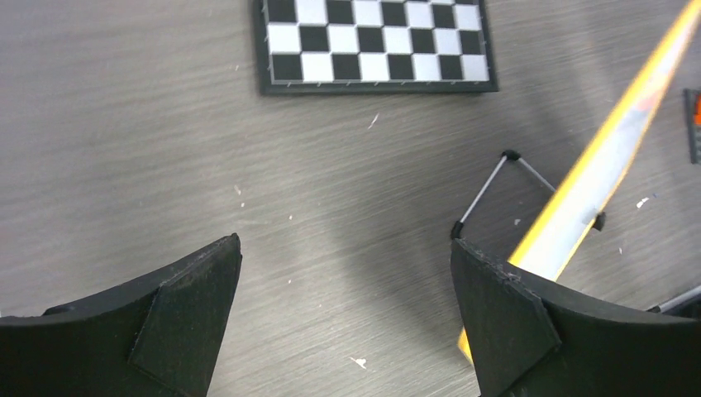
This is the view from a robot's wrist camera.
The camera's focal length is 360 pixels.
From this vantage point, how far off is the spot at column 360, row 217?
43.7 cm
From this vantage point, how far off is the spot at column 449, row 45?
46.8 cm
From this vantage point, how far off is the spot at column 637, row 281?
53.1 cm
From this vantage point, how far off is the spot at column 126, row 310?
7.3 cm
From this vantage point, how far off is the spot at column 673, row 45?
26.8 cm
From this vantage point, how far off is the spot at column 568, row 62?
54.1 cm
